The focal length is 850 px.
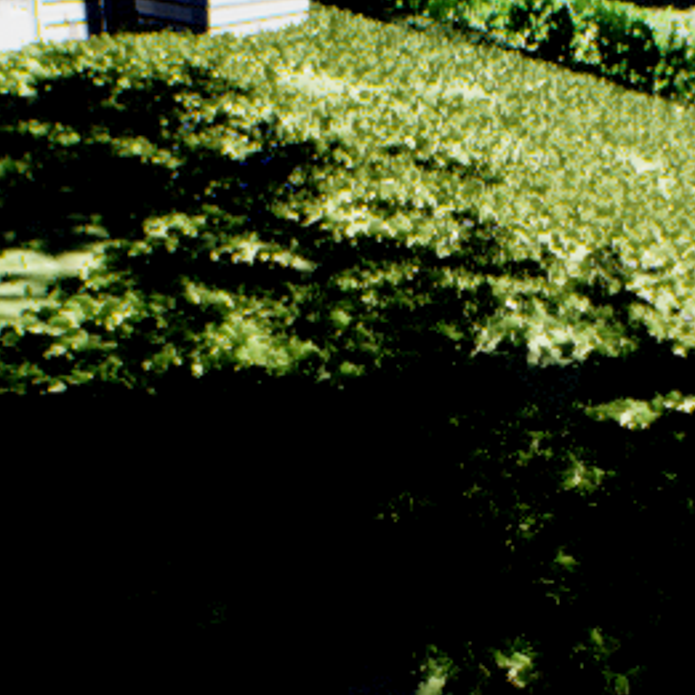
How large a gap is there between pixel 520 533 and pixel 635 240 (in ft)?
21.0

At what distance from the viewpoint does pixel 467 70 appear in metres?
17.2

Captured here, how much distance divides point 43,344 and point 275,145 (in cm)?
539

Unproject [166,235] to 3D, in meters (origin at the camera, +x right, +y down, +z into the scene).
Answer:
(-1.33, -0.78, 7.19)

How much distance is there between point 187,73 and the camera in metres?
11.7

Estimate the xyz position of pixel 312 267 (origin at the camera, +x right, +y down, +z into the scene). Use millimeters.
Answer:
(-220, -561, 7044)

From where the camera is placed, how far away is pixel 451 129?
1245cm

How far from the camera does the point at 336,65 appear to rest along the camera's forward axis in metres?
14.6

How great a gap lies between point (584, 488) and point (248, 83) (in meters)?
8.92

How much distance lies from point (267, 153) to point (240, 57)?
4.67 metres

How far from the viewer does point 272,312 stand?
19.9 feet

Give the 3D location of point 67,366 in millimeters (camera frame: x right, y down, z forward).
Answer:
(-1478, 154, 4987)

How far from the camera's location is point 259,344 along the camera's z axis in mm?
5523

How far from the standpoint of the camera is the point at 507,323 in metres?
6.59

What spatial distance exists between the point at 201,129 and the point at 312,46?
6602 millimetres

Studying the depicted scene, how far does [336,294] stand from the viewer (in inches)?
258

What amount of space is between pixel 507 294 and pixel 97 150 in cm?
401

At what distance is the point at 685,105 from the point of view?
2003cm
